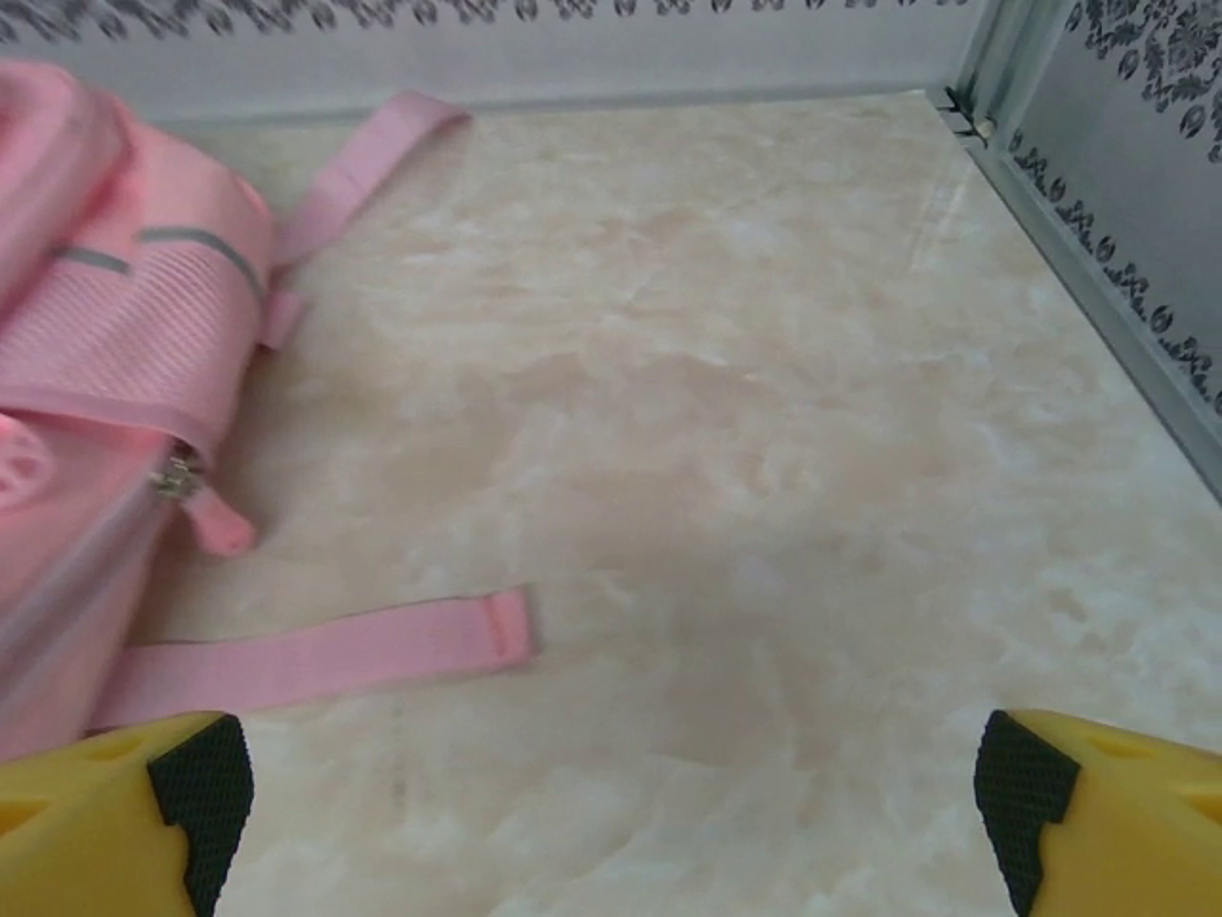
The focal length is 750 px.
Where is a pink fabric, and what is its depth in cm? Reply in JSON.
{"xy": [451, 635], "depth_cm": 25.3}
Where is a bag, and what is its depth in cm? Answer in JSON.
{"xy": [146, 258], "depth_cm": 26.1}
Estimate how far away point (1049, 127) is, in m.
0.472
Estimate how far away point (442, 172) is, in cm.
41.5
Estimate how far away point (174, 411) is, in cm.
23.7
